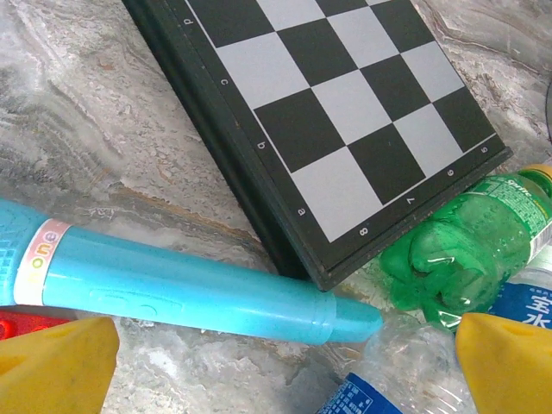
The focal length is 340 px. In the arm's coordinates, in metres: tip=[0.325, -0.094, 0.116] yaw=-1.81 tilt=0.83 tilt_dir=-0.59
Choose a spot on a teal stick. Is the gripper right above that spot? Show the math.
Teal stick: pixel (190, 289)
Spot straight below the gripper: (230, 329)
Error right in the image ≈ -0.021 m
Error up in the image ≈ 0.018 m
Image right, in the arm's axes = (cos(yaw), sin(yaw)) = (cos(-1.81), sin(-1.81)) = (-0.237, -0.972)
Image up, in the arm's axes = (-sin(yaw), cos(yaw)) = (0.972, -0.237)
Move = error right × image right + error up × image up = -0.021 × (-0.237, -0.972) + 0.018 × (0.972, -0.237) = (0.022, 0.016) m
New position = tip + move = (0.325, -0.094) + (0.022, 0.016) = (0.347, -0.078) m
Distance to move = √(0.022² + 0.016²) = 0.027 m
Lined up (within 0.02 m)? 0.027 ≥ 0.02, so no
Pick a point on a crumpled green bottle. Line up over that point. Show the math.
Crumpled green bottle: pixel (456, 250)
Spot straight below the gripper: (230, 329)
Error right in the image ≈ 0.108 m
Error up in the image ≈ 0.038 m
Image right, in the arm's axes = (cos(yaw), sin(yaw)) = (cos(-1.81), sin(-1.81)) = (-0.237, -0.972)
Image up, in the arm's axes = (-sin(yaw), cos(yaw)) = (0.972, -0.237)
Move = error right × image right + error up × image up = 0.108 × (-0.237, -0.972) + 0.038 × (0.972, -0.237) = (0.011, -0.114) m
New position = tip + move = (0.325, -0.094) + (0.011, -0.114) = (0.336, -0.208) m
Distance to move = √(0.011² + (-0.114)²) = 0.115 m
Lined up already (within 0.02 m)? 0.115 ≥ 0.02, so no
